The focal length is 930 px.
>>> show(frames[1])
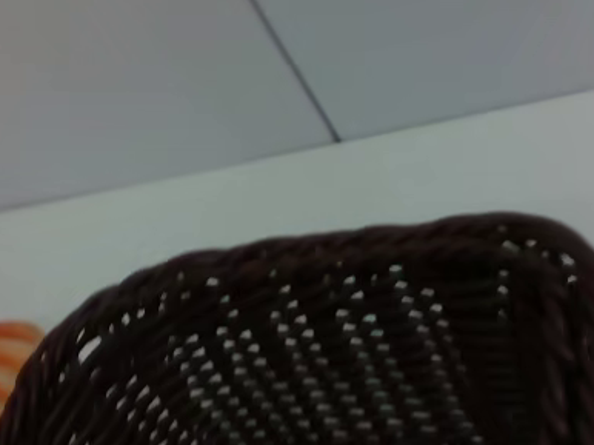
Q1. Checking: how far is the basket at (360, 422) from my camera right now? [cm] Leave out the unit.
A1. 33.9

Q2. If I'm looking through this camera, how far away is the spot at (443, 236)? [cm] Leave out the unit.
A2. 28.0

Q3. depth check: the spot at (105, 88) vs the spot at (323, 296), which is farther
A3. spot at (105, 88)

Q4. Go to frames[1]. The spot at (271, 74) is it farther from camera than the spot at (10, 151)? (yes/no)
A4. No

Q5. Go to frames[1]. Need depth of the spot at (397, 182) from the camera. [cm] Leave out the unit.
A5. 45.6

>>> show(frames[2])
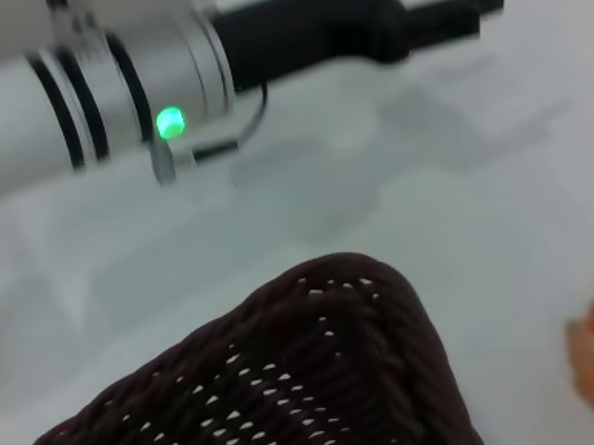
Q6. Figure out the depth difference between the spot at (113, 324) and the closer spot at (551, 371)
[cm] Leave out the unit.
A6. 6.7

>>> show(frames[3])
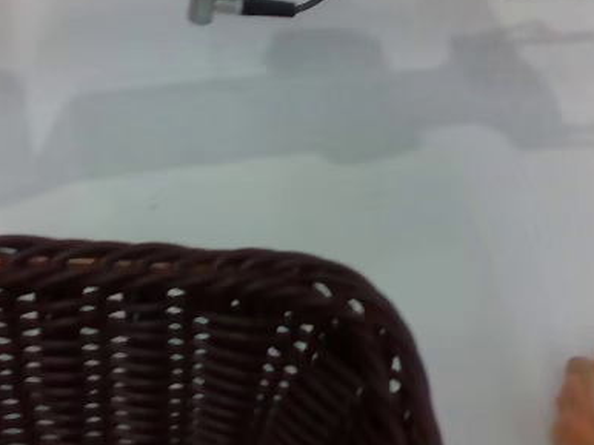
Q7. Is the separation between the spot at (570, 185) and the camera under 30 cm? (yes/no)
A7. No

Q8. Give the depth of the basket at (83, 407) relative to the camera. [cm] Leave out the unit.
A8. 28.0

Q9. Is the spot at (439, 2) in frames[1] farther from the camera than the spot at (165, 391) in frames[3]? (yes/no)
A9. Yes

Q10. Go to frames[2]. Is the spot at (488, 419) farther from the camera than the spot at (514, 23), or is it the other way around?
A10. spot at (514, 23)

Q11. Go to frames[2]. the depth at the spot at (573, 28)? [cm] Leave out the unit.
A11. 57.8

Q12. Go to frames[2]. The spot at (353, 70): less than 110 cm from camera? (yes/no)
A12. Yes

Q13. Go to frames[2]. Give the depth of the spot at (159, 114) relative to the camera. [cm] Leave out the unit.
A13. 36.9

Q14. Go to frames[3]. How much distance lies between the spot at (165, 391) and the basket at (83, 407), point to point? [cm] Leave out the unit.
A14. 2.5

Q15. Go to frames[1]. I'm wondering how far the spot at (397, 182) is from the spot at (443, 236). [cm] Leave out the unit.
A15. 17.7

